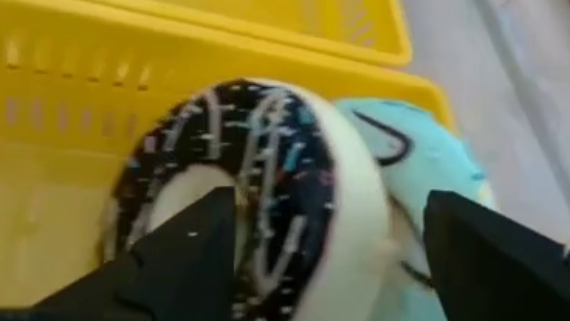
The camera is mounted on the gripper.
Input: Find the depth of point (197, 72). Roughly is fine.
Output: 15 centimeters from the camera.
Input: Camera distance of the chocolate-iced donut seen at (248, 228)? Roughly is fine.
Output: Roughly 11 centimeters from the viewpoint.
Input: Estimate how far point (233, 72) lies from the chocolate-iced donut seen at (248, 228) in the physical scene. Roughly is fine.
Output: Roughly 6 centimeters in a straight line.
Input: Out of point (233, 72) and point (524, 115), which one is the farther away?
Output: Point (524, 115) is further away.
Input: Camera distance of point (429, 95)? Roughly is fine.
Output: Somewhere near 16 centimeters.
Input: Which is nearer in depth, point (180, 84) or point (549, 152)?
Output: Point (180, 84) is nearer.
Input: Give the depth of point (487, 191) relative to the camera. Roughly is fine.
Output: Approximately 13 centimeters.
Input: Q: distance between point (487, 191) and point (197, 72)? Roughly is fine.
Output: Roughly 9 centimeters.
